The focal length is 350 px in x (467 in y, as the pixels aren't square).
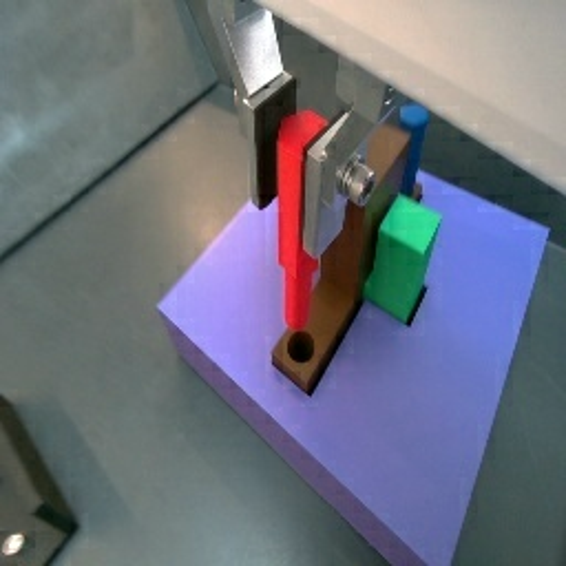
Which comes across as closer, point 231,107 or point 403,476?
point 403,476

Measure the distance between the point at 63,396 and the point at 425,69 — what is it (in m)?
0.339

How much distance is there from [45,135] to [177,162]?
0.160m

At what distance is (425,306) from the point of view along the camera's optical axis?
256 mm

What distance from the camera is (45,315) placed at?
350 mm

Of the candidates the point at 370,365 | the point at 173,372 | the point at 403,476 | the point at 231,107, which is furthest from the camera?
the point at 231,107

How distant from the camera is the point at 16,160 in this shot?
406 millimetres

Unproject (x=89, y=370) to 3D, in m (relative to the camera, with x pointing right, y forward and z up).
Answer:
(-0.172, 0.314, -0.060)

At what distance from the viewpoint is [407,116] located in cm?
26.1

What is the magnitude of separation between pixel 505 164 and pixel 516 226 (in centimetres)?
8.8

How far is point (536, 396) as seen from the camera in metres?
0.270

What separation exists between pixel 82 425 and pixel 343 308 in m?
0.228

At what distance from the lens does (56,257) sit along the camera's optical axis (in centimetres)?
39.0

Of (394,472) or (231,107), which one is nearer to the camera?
(394,472)

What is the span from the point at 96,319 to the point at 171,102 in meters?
0.282

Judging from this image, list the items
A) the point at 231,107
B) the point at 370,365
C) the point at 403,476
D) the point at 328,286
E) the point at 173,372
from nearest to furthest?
the point at 403,476 < the point at 370,365 < the point at 328,286 < the point at 173,372 < the point at 231,107

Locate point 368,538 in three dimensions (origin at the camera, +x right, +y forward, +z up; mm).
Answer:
(60, 224, -126)

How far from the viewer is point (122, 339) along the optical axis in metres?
0.328

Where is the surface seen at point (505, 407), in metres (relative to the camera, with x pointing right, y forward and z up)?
(0.179, 0.268, -0.074)

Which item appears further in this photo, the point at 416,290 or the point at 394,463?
the point at 416,290

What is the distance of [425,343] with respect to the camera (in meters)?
0.241

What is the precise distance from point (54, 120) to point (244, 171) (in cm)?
24.4

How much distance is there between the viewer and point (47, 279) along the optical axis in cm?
37.4
